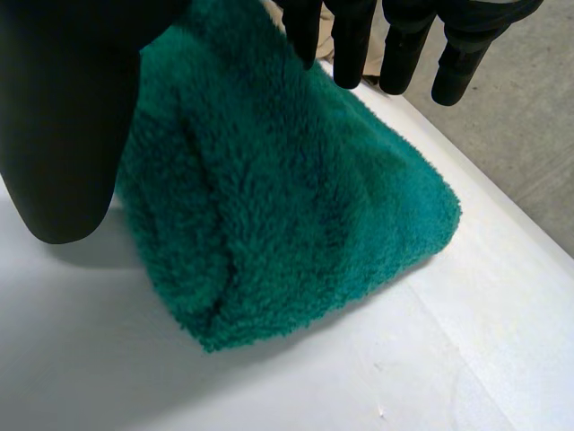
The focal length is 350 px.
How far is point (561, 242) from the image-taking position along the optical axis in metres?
0.579

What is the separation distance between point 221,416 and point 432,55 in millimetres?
827

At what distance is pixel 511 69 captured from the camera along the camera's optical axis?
0.639m

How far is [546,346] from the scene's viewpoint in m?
0.239

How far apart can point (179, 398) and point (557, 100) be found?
733mm

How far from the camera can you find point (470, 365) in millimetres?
176

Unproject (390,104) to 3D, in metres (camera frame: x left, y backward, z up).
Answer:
(-0.176, -0.581, 0.178)

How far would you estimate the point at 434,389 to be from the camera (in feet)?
0.491

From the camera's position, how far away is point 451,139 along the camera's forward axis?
0.712 m

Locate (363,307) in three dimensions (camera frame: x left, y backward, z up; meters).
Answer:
(-0.038, -0.166, -0.045)

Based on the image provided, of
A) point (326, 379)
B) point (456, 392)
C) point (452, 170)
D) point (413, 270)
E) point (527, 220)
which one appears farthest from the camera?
point (527, 220)

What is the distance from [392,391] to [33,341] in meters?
0.124

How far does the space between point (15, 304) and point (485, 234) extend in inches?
14.61

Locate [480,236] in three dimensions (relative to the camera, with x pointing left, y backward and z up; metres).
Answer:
(-0.186, -0.333, -0.023)

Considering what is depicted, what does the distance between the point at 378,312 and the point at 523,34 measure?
0.703 metres

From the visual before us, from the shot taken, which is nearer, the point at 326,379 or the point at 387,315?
the point at 326,379

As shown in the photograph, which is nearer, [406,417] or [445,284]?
[406,417]

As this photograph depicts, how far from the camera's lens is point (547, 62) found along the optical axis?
0.601 meters

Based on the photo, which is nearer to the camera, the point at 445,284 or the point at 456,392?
the point at 456,392

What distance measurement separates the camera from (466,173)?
539 mm

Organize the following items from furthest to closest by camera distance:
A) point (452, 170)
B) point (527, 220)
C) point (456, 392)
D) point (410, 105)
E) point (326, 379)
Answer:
point (410, 105)
point (527, 220)
point (452, 170)
point (456, 392)
point (326, 379)

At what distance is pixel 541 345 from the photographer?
0.236 meters

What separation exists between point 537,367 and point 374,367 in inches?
5.47
